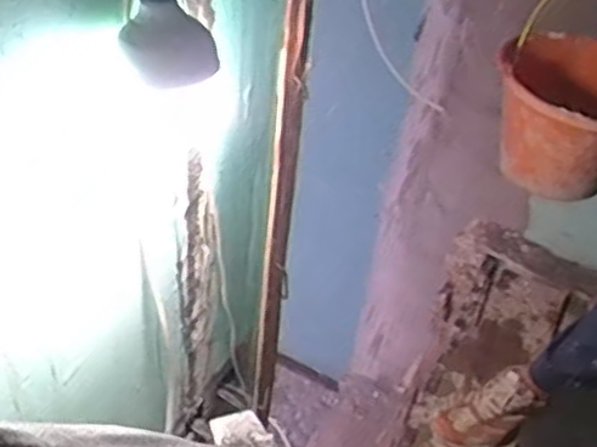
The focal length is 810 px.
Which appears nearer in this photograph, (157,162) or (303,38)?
(157,162)

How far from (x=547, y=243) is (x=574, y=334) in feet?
3.576

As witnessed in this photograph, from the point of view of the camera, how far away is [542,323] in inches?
80.42

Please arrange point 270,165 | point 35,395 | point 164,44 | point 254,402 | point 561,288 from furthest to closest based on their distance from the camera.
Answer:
point 561,288 > point 254,402 > point 270,165 > point 35,395 > point 164,44

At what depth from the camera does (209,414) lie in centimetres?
146.7

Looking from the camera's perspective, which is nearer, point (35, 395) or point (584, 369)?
point (35, 395)

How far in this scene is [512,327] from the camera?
1958 millimetres

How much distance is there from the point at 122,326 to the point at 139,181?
0.202m

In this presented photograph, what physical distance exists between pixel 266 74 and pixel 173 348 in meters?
0.423

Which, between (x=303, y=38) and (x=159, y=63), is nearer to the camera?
(x=159, y=63)

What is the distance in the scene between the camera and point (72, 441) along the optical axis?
1.332ft

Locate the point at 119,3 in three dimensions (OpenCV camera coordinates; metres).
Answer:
(-0.167, -0.206, 0.761)

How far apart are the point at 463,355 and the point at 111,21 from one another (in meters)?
1.310

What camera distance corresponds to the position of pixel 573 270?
218.8 centimetres

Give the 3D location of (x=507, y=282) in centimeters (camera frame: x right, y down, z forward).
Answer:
(53.8, 15.2, 209.1)

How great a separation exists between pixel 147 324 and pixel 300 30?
46.3 cm

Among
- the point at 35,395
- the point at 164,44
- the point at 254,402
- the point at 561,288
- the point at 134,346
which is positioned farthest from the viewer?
the point at 561,288

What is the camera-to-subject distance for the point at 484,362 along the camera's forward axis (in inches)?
74.03

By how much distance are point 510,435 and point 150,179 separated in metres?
1.061

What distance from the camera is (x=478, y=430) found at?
1.671 metres

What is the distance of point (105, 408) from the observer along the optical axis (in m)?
1.091

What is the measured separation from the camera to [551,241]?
105.03 inches

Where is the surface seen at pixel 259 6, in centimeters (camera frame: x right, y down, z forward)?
(-4.9, -27.3, 102.4)
